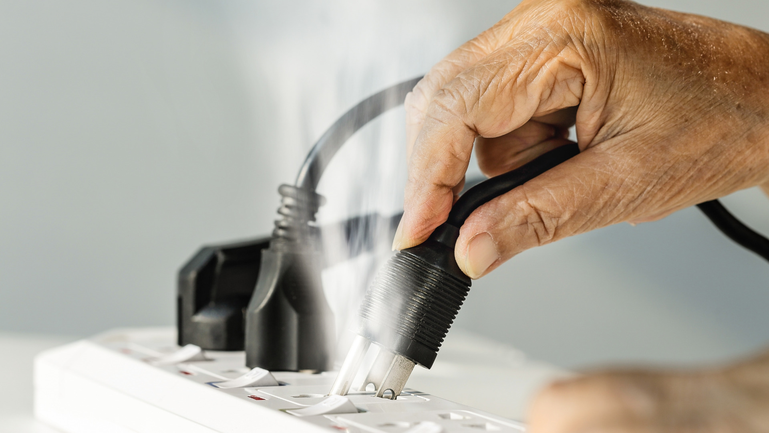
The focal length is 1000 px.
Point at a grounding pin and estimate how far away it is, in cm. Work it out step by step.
Location: (350, 366)
Opposite edges: (336, 394), (365, 336)
Apparent size = √((365 - 336)² + (394 - 336)²) = 65 px
Actual size ≈ 2.0 cm
Depth = focal length × actual size / apparent size = 1000 × 2.0 / 65 = 30.8 cm
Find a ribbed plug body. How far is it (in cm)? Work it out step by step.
Location: (415, 299)
Opposite edges: (389, 348), (453, 228)
Apparent size = √((453 - 389)² + (348 - 228)²) = 136 px
Actual size ≈ 4.2 cm
Depth = focal length × actual size / apparent size = 1000 × 4.2 / 136 = 30.9 cm
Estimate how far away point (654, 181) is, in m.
0.344
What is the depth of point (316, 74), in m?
0.431
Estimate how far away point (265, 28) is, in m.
0.471
